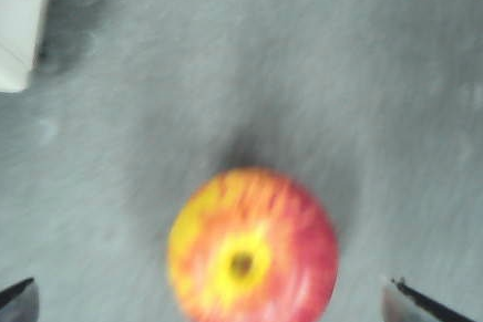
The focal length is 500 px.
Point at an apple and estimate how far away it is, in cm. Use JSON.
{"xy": [254, 251], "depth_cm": 20.0}
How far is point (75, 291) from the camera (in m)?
0.26
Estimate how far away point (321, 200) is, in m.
0.26
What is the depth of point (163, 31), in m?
0.28
